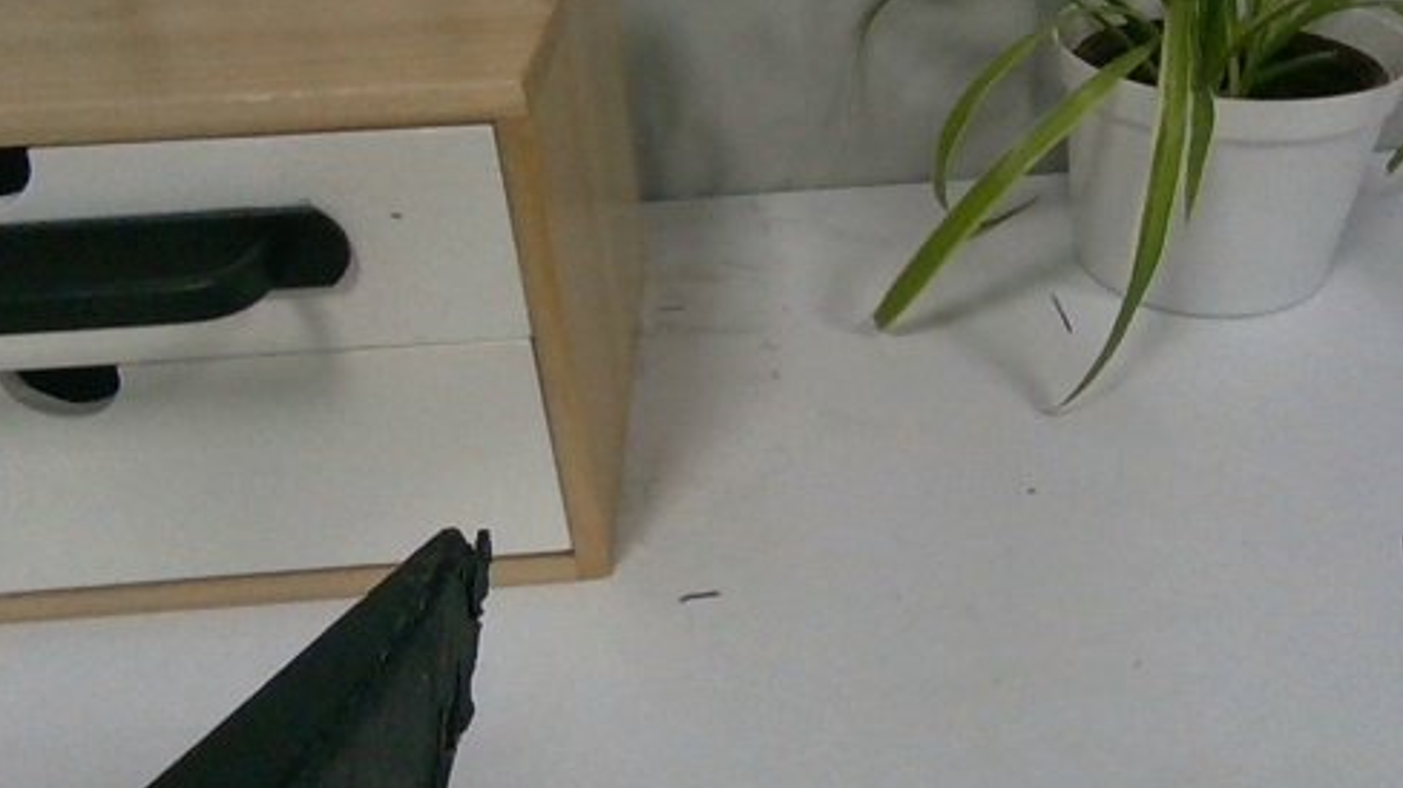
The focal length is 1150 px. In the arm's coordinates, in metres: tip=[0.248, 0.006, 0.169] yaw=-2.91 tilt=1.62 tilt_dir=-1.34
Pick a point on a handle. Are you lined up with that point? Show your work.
Handle: at (188, 266)
Going straight down, the gripper lands: below the image
Error right in the image ≈ -0.200 m
Error up in the image ≈ 0.231 m
Image right, in the arm's axes = (cos(yaw), sin(yaw)) = (cos(-2.91), sin(-2.91)) = (-0.973, -0.230)
Image up, in the arm's axes = (-sin(yaw), cos(yaw)) = (0.230, -0.973)
Move = error right × image right + error up × image up = -0.200 × (-0.973, -0.230) + 0.231 × (0.230, -0.973) = (0.248, -0.179) m
Target = tip + move = (0.248, 0.006) + (0.248, -0.179) = (0.496, -0.173) m
Length of the move = √(0.248² + (-0.179)²) = 0.306 m
Lined up (within 0.02 m)? 0.306 ≥ 0.02, so no
